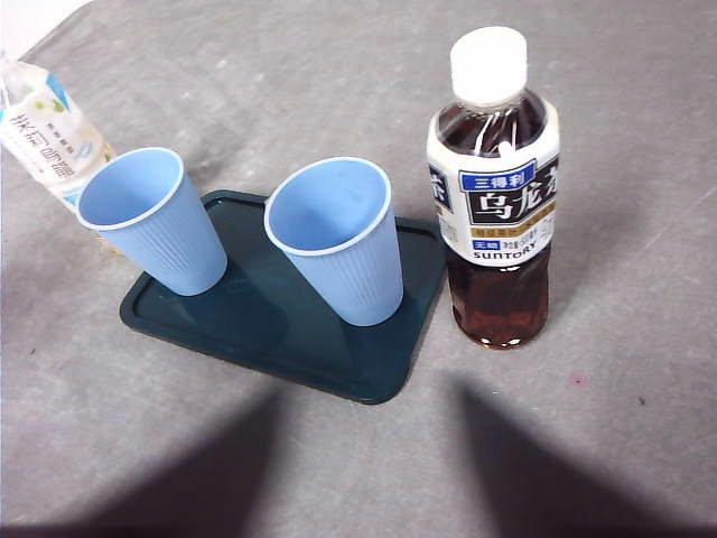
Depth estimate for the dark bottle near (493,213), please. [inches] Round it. 10 inches.
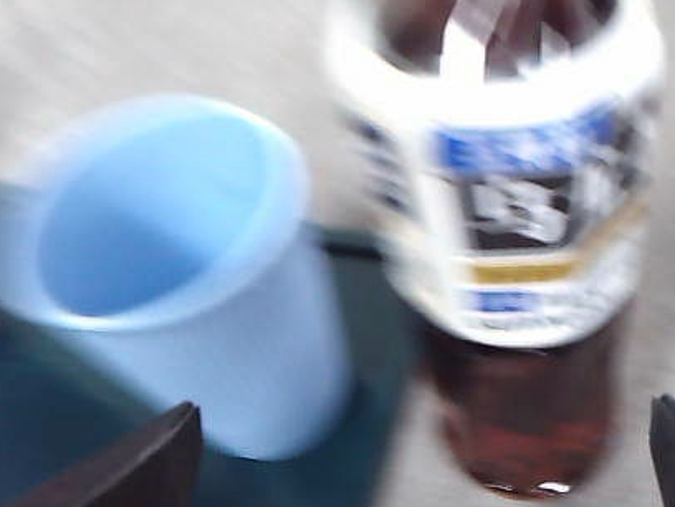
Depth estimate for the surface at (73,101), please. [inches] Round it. 17 inches.
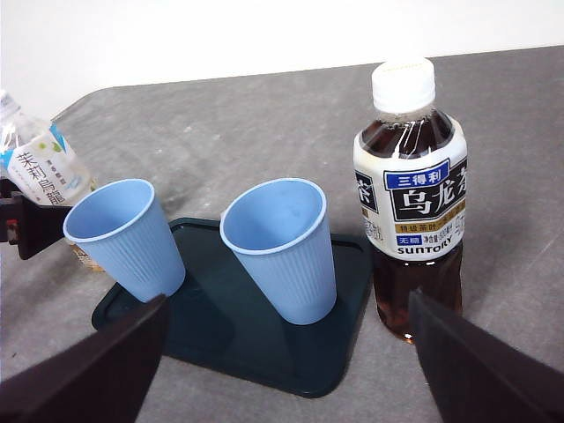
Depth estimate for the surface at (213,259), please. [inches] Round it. 17 inches.
